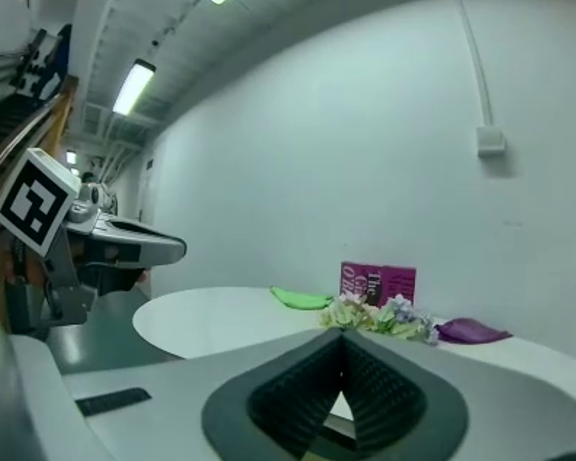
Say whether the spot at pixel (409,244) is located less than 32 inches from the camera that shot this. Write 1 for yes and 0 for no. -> 1
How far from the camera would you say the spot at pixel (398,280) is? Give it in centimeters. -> 58.6 centimeters
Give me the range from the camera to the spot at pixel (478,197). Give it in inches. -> 19.3 inches
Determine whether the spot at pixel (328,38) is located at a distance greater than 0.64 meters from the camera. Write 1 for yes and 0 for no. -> 1
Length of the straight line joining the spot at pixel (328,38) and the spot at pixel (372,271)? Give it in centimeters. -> 117.8 centimeters
